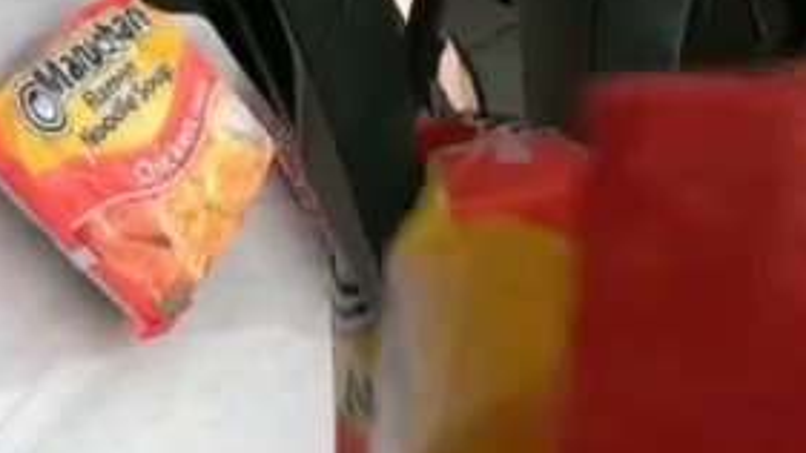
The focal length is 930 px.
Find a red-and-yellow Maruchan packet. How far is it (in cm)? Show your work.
Pixel: (119, 141)
Endpoints: (42, 54), (226, 248)
Apparent span = √((226 − 42)² + (248 − 54)²) = 267 px
Real span ≈ 10.4 cm
Depth = focal length × real span ÷ apparent span = 930 × 10.4 ÷ 267 = 36.2 cm
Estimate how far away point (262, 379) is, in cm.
45.8
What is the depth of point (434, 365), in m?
0.07
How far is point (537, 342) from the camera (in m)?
0.06
